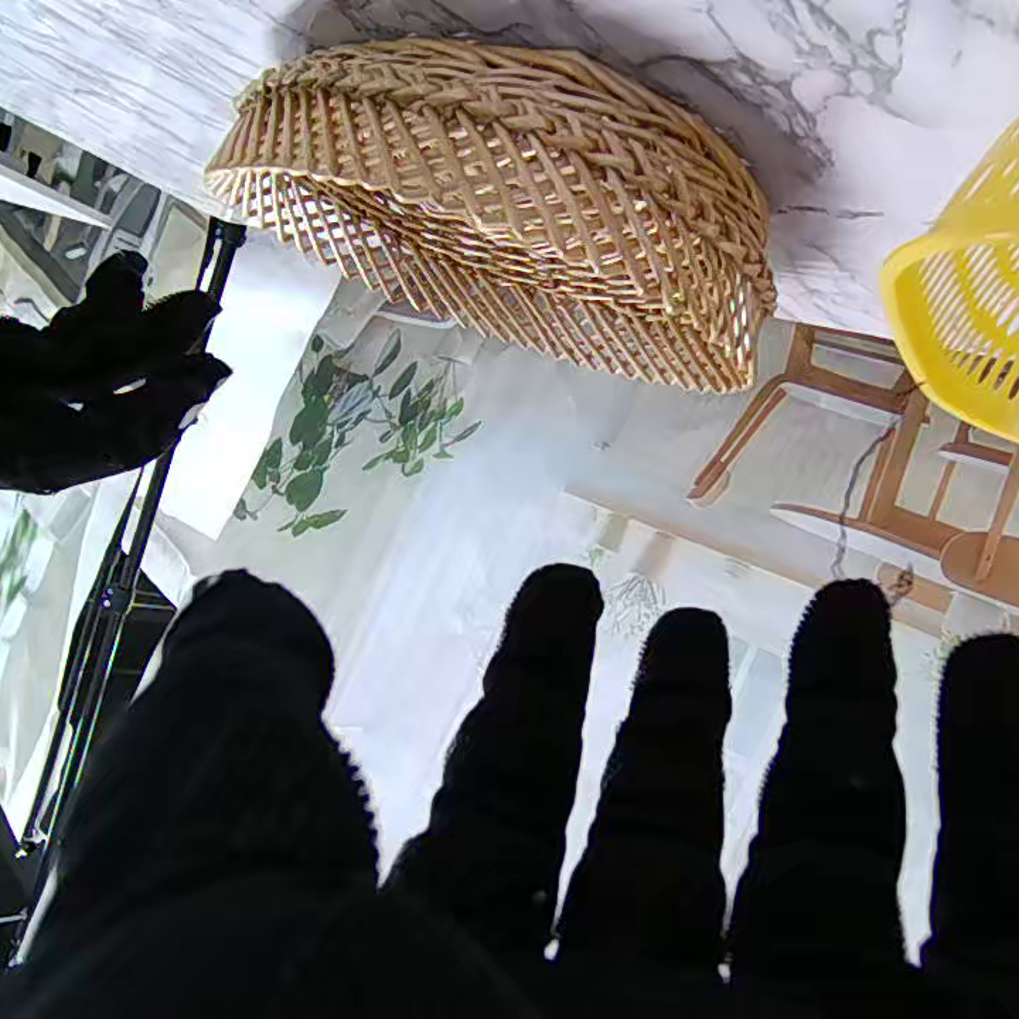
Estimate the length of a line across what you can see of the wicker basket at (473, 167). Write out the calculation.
Real size ≈ 24.1 cm
Edges: (245, 92), (771, 277)
Apparent size = √((771 - 245)² + (277 - 92)²) = 558 px
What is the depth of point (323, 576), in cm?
99.3
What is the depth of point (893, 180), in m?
0.279
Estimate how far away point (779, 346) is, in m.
0.775
